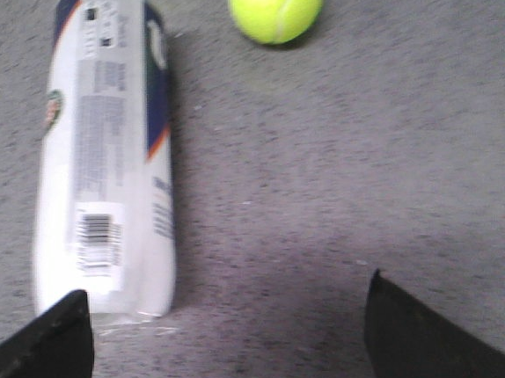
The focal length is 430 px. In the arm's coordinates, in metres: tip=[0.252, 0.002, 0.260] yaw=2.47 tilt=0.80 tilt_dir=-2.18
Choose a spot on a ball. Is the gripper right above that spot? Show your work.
Ball: at (273, 20)
Going straight down, the gripper lands at: (250, 361)
Offset right in the image: about 0.028 m
Offset up in the image: about 0.219 m
Image right, in the arm's axes = (cos(yaw), sin(yaw)) = (cos(2.47), sin(2.47)) = (-0.783, 0.622)
Image up, in the arm's axes = (-sin(yaw), cos(yaw)) = (-0.622, -0.783)
Move = offset right * image right + offset up * image up = 0.028 * (-0.783, 0.622) + 0.219 * (-0.622, -0.783) = (-0.158, -0.154) m
New position = tip + move = (0.252, 0.002) + (-0.158, -0.154) = (0.094, -0.152) m
Length of the move = sqrt((-0.158)^2 + (-0.154)^2) = 0.221 m
Lined up (within 0.02 m)? 0.221 >= 0.02, so no
